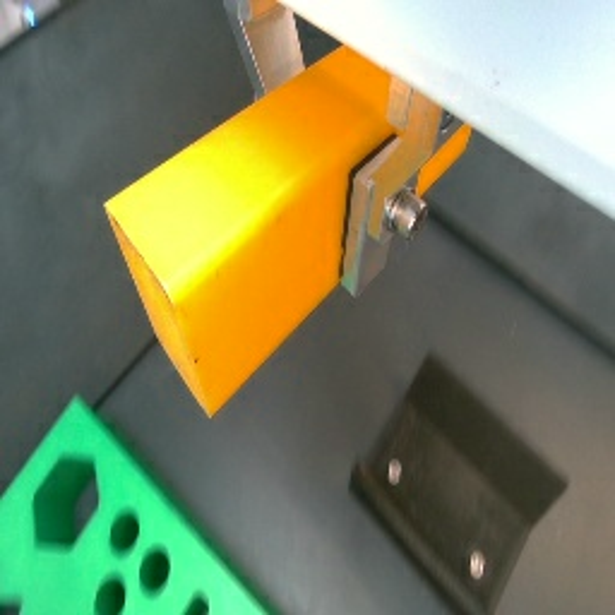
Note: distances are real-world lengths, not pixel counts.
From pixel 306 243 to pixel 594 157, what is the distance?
0.237 feet

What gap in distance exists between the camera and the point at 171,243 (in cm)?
9.2

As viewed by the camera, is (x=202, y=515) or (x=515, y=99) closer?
(x=515, y=99)

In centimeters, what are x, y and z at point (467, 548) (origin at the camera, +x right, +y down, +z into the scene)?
(12.7, 13.7, 28.5)

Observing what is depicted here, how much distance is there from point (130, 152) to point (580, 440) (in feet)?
1.43

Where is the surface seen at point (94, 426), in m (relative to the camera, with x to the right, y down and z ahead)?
(-0.164, 0.070, 0.298)

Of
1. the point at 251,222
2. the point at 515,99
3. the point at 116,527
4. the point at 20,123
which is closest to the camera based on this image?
the point at 515,99

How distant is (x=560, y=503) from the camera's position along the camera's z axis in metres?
0.30

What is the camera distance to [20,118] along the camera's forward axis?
300mm

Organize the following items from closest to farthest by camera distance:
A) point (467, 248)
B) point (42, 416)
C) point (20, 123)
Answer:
point (20, 123)
point (42, 416)
point (467, 248)

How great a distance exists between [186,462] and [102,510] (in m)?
0.07

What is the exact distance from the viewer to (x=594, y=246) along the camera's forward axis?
1.079ft

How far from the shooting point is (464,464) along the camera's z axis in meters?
0.31

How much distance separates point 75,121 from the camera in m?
0.32

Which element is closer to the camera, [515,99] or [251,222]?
[515,99]

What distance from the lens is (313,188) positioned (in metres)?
0.11

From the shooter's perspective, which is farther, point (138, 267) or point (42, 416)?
point (42, 416)

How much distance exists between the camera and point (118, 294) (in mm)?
350

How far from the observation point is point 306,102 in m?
0.12

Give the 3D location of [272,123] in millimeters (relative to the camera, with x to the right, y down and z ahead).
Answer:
(-8, -43, 115)

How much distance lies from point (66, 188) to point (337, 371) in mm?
267

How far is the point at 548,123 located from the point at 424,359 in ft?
0.87

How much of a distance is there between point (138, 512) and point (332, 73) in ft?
0.85
